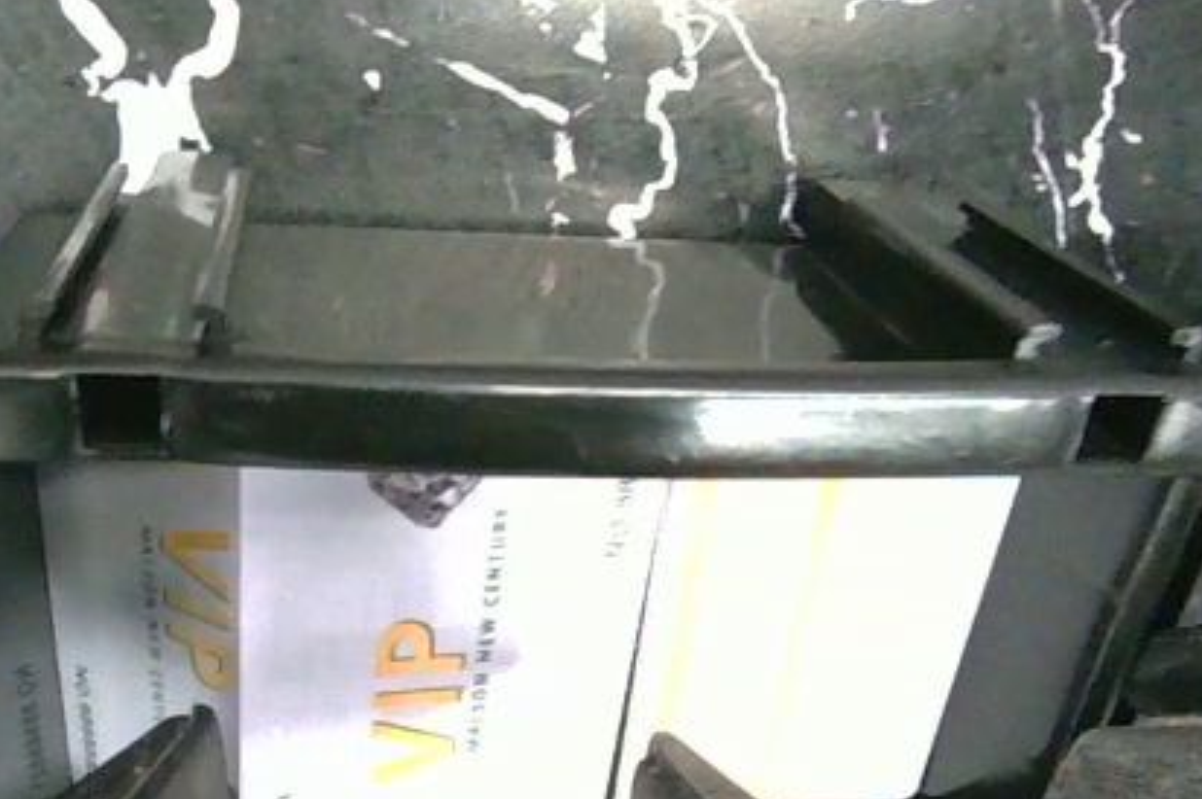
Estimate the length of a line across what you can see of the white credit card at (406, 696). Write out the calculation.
Real size ≈ 5.4 cm
Edge pixels: (243, 692), (622, 702)
Size in pixels = √((622 − 243)² + (702 − 692)²) = 379 px
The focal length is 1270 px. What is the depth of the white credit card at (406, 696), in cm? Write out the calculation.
Depth = focal length × real size / size in pixels = 1270 × 5.4 / 379 = 18.1 cm
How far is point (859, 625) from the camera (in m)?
0.192
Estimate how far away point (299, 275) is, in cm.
15.1
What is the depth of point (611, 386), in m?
0.108
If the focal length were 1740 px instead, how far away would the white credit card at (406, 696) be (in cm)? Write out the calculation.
Depth = focal length × real size / size in pixels = 1740 × 5.4 / 379 = 24.8 cm
